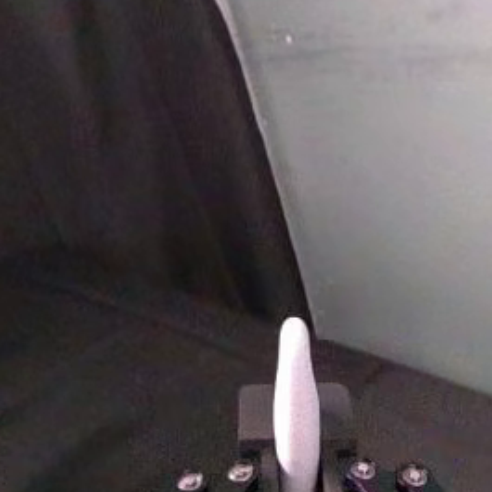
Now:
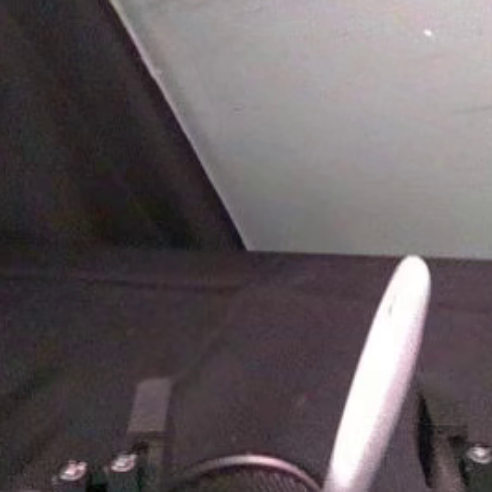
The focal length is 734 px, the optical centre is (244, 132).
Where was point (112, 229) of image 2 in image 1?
[183, 262]
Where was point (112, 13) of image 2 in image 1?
[232, 59]
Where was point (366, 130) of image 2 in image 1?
[462, 231]
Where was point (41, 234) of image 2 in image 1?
[116, 253]
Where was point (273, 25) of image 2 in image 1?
[393, 109]
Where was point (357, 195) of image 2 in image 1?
[435, 289]
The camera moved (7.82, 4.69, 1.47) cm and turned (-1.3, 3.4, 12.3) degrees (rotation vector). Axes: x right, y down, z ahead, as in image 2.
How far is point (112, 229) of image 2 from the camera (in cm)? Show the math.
Same point in image 1: (183, 262)
Lens distortion: small
Corrected for the turn = (183, 262) rotated by (1.3, -3.4, -12.3) degrees = (167, 260)
Disparity in x = 167 - 112 = 55 px
Pixels from centre = 167 - 244 = -77 px
Depth = (focal length · move right - pixels from centre · move ahead) / disparity = (734 · 7.82 - (-77) · 1.47) / 55 = (5739.88 - (-113.19)) / 55 = 5853.07 / 55 = 106.4 cm
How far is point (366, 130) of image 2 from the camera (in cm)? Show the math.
Same point in image 1: (462, 231)
Lens distortion: small
Corrected for the turn = (462, 231) rotated by (1.3, -3.4, -12.3) degrees = (429, 170)
Disparity in x = 429 - 366 = 63 px
Pixels from centre = 429 - 244 = 185 px
Depth = (focal length · move right - pixels from centre · move ahead) / disparity = (734 · 7.82 - 185 · 1.47) / 63 = (5739.88 - 271.95) / 63 = 5467.93 / 63 = 86.8 cm
